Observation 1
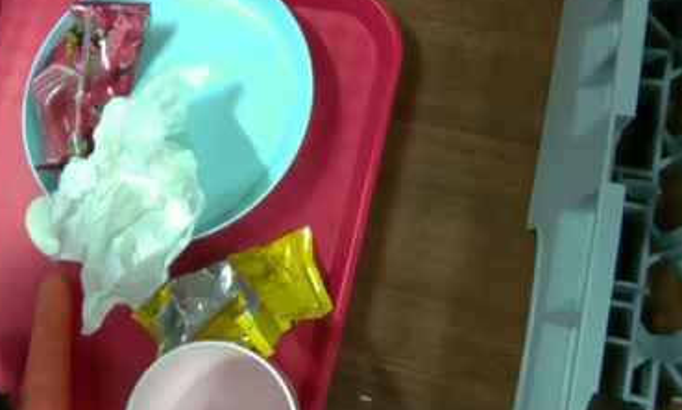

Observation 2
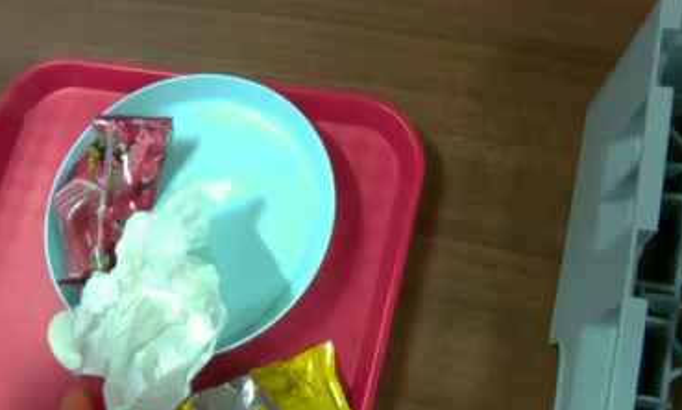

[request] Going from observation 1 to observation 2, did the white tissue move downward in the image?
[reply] Yes
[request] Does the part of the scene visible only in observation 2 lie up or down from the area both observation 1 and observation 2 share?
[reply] Up
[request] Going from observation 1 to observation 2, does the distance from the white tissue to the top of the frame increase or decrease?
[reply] Increase
